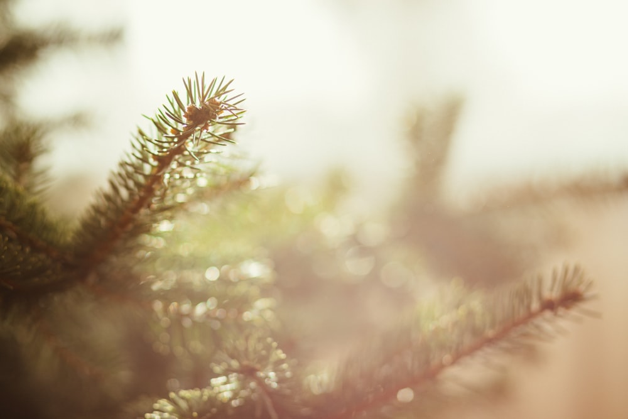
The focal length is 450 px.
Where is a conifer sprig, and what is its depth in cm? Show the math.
Position in the image: (158, 168)
Edges: (77, 270), (230, 81)
Span in the image = sqrt((230 - 77)^2 + (270 - 81)^2) = 243 px
Real span: about 10.0 cm
Depth = focal length * real span / span in the image = 450 * 10.0 / 243 = 18.5 cm
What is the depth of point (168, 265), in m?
0.252
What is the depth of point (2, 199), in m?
0.194
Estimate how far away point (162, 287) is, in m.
0.238
